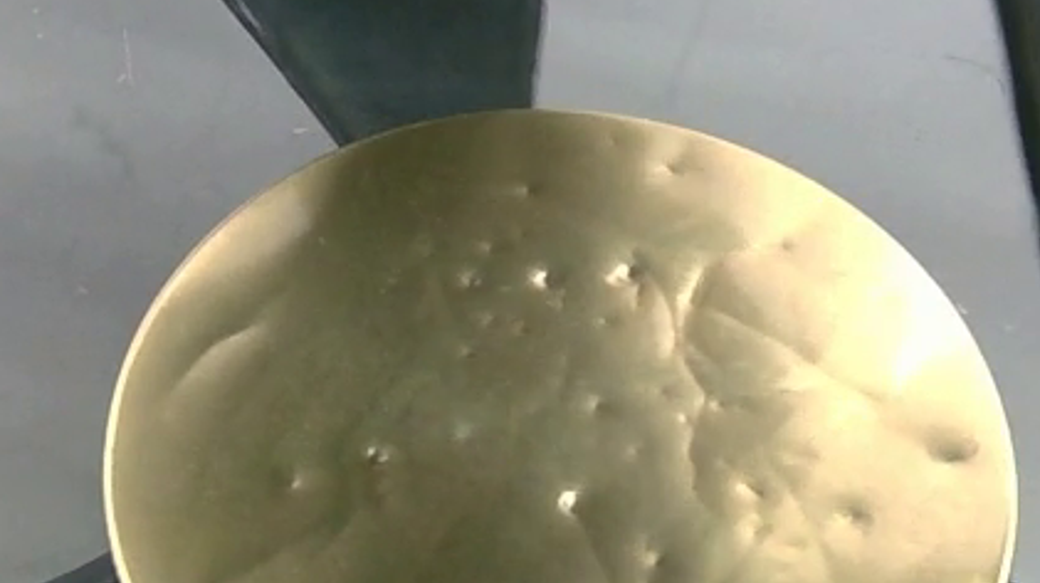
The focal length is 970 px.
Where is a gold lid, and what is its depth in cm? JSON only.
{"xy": [557, 520], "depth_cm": 8.1}
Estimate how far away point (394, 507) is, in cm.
8.2
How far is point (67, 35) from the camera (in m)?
0.216
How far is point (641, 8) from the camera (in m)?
0.220
